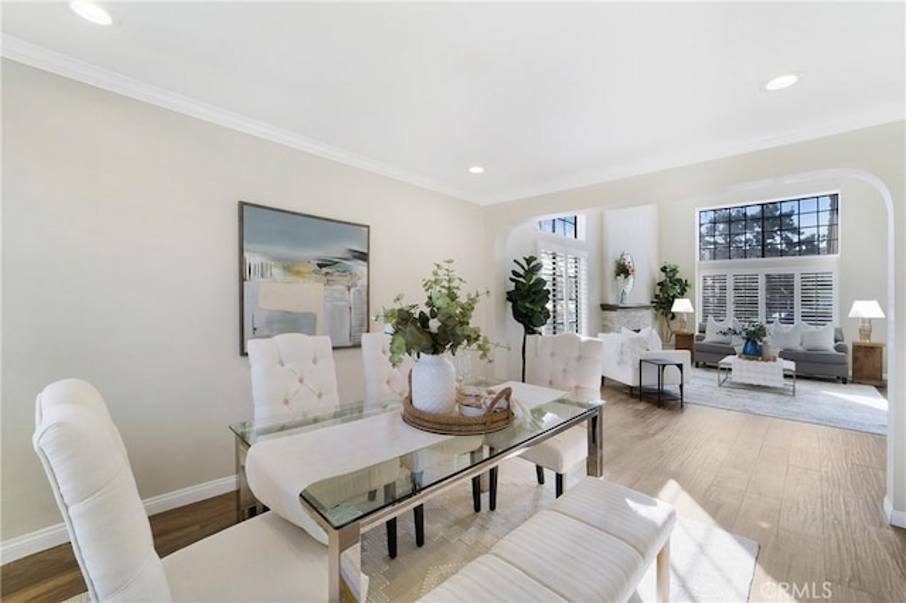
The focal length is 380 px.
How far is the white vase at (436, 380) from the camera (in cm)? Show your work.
Edge pixels: (435, 355), (435, 414)
Actual size: about 27.3 cm
Size in the image = 414 - 355 = 59 px
Depth = focal length * actual size / size in the image = 380 * 27.3 / 59 = 175.8 cm
